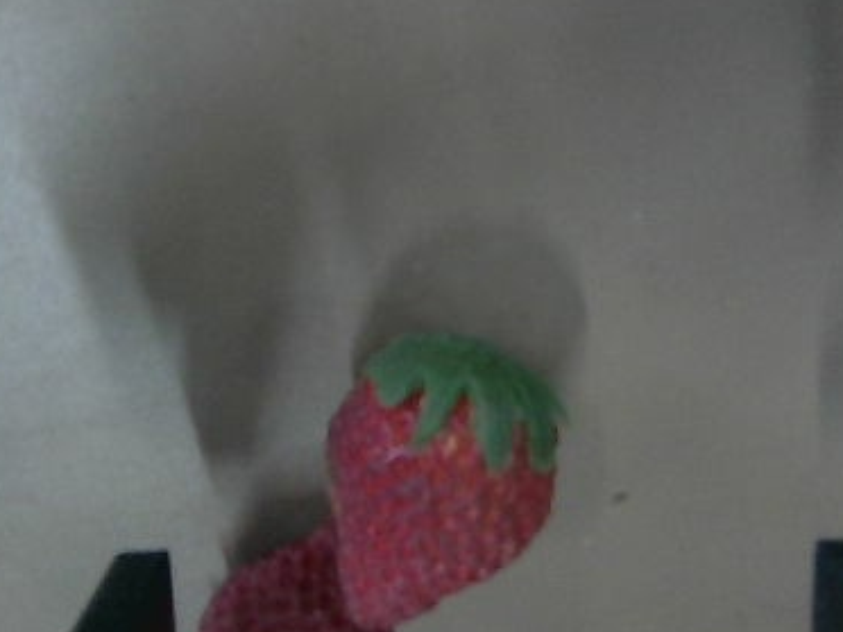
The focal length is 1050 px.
**Question:** Using the camera on my hand, how far up or down is the strawberry at pixel (440, 442) from where I point?
**Answer:** Up by 1.2 inches

**Question:** How far do I need to slide sideways to line up with the strawberry at pixel (440, 442)?
**Answer:** Left by 0.3 inches

